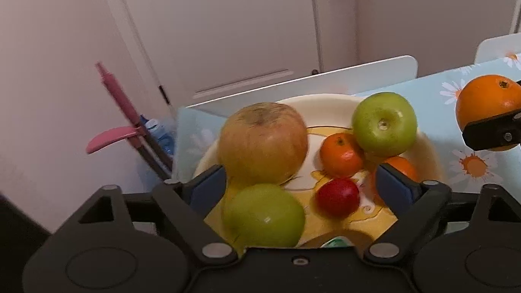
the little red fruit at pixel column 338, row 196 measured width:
35 mm
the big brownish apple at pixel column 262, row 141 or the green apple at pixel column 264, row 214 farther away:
The big brownish apple
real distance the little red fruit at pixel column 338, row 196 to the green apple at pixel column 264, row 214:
59 mm
